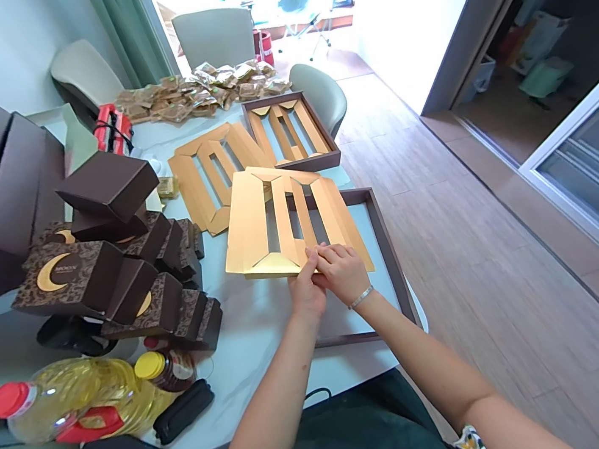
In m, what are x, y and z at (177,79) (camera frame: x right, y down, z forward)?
(-0.520, -0.618, 1.091)

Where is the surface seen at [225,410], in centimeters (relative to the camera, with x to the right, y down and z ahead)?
(-14.5, 36.5, 50.3)

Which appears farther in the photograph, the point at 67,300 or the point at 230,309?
the point at 230,309

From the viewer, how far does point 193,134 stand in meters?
1.00

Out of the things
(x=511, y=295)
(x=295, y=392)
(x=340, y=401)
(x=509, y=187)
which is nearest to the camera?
(x=295, y=392)

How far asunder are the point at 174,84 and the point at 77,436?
1180 mm

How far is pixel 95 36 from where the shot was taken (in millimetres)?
1498

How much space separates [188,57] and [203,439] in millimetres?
1804

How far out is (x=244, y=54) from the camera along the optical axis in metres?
1.54

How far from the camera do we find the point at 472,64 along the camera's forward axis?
191.6cm

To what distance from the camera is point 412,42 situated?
2051 millimetres

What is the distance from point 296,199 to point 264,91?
64.9cm

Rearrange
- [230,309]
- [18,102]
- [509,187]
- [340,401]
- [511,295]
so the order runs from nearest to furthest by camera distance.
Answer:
[340,401]
[230,309]
[18,102]
[511,295]
[509,187]

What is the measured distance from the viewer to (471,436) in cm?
29.7

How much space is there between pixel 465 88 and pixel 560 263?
147.2 centimetres

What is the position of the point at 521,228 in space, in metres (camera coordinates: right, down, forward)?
(1.298, 0.026, 1.499)

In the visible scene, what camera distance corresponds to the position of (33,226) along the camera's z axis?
44.4 cm

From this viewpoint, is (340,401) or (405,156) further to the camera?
(405,156)

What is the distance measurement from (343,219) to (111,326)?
0.48 m

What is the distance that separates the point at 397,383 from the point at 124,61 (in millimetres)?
2113

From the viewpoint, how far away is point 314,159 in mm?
799

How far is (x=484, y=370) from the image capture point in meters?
1.15
